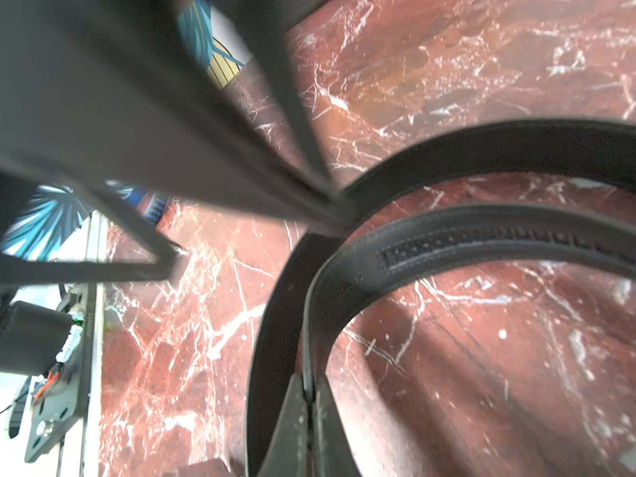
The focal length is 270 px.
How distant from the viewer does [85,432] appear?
0.741 ft

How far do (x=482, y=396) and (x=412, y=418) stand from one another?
3.0 centimetres

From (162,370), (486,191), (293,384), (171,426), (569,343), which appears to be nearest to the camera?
(293,384)

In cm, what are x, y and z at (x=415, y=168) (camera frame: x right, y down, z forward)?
(5.5, -3.8, 15.6)

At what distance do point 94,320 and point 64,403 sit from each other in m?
0.087

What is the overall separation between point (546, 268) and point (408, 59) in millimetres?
197

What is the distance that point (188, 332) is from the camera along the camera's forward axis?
218mm

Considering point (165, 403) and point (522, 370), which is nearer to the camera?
point (522, 370)

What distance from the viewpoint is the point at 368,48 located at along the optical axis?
277 millimetres

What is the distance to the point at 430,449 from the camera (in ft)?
0.371

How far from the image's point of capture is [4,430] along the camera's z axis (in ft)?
0.952

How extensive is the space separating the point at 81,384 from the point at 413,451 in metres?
0.306

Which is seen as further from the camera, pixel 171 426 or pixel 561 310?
pixel 171 426

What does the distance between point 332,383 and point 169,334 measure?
0.532 ft

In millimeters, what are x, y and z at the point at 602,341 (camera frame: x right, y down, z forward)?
(104, 35, 104)

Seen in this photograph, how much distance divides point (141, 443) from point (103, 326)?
16.1cm

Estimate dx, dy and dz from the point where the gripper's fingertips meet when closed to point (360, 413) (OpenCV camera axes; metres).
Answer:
(0.024, 0.029, 0.035)

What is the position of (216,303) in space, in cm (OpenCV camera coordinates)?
(-8.4, 5.0, 21.7)

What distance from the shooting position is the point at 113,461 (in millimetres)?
195

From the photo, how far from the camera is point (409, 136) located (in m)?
0.195

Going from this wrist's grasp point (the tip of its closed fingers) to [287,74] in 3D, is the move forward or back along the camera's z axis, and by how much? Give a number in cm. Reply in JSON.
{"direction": "back", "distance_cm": 3.0}

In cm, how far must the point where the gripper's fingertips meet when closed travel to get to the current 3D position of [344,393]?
5.2

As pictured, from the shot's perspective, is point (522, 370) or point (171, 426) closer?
point (522, 370)

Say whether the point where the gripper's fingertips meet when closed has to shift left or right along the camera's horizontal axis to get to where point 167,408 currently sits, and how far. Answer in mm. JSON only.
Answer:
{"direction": "left", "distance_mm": 107}

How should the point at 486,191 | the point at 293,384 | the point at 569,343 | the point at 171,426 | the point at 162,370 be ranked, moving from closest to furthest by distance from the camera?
1. the point at 293,384
2. the point at 569,343
3. the point at 486,191
4. the point at 171,426
5. the point at 162,370

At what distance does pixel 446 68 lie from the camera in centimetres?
20.7

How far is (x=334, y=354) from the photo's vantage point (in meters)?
0.150
